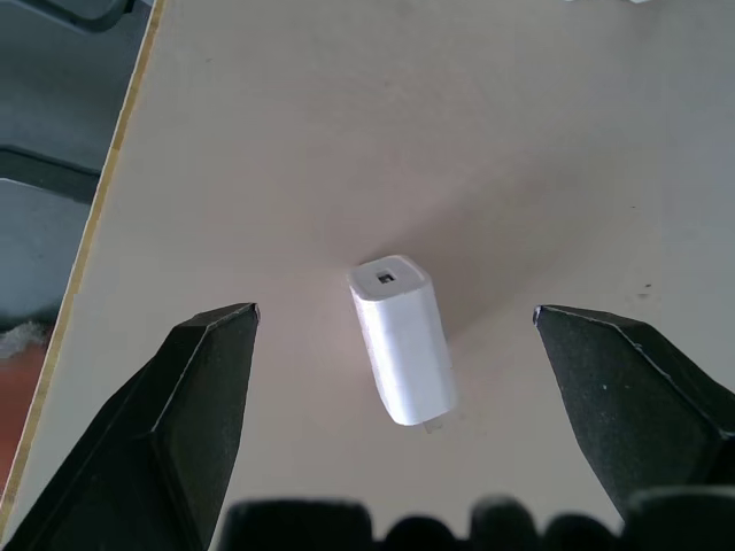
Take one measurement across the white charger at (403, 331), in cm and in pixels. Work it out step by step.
True span ≈ 6.0 cm
Edge pixels: (383, 257), (427, 420)
Apparent span = √((427 - 383)² + (420 - 257)²) = 169 px
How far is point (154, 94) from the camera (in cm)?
14.3
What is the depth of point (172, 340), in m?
0.075
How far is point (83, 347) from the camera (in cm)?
15.8
